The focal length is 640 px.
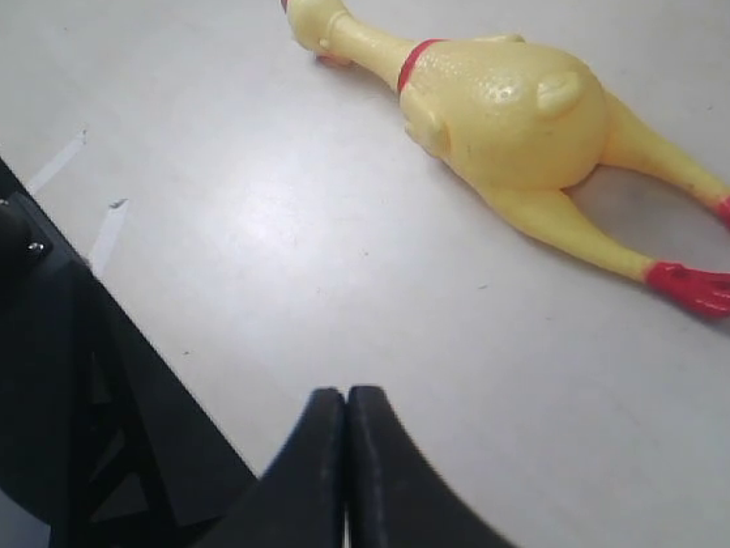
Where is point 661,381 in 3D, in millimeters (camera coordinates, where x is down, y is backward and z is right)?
(51, -316, 142)

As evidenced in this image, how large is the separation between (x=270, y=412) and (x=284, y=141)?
20.8cm

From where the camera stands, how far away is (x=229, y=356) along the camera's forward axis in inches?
16.22

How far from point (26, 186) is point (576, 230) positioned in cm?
48.0

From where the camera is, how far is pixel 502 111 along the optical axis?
1.104 ft

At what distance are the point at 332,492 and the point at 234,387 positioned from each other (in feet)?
1.083

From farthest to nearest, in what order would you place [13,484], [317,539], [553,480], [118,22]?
[118,22] > [13,484] > [553,480] > [317,539]

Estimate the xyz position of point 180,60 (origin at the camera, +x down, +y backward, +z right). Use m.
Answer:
(-0.194, -0.580, -0.168)

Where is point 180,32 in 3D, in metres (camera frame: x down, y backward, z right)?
(-0.228, -0.603, -0.174)

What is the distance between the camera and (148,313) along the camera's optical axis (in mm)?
453

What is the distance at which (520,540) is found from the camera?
0.306 meters

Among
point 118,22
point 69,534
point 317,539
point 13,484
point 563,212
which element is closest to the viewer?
point 317,539

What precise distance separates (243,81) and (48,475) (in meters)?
0.330

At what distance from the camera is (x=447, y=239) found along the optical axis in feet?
1.292

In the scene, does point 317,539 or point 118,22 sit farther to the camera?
point 118,22

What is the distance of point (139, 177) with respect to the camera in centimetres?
52.5

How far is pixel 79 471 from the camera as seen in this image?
0.450 metres

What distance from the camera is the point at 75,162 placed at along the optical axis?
566 mm

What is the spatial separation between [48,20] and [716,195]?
69.2 centimetres

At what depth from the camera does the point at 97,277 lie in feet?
1.602

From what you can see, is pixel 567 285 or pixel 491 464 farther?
pixel 567 285

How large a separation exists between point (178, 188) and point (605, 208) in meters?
0.314

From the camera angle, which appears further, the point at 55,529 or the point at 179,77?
the point at 179,77
